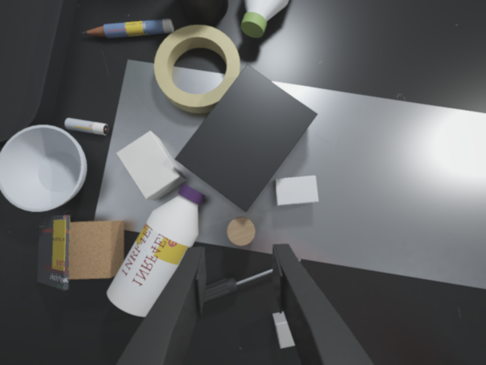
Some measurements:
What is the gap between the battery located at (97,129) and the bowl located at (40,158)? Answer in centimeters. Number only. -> 1.6
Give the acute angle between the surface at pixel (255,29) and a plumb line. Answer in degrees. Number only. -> 0
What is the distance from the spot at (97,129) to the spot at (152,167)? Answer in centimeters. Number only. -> 10.1
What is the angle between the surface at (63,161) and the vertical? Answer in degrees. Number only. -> 90
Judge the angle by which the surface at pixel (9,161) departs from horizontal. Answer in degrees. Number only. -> 70
